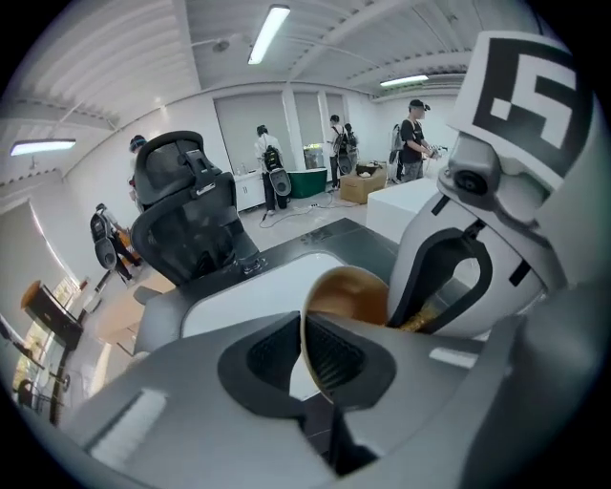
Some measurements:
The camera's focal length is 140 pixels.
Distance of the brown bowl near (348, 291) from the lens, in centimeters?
approx. 14.5 centimeters

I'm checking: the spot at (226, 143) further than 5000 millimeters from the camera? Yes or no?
no

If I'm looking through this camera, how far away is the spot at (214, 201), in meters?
approx. 0.517 meters

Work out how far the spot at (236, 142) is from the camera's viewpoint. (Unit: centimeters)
approx. 258.8 centimeters

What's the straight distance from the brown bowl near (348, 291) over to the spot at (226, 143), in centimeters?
approx. 356.3 centimeters

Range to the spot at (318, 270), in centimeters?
approx. 37.3 centimeters

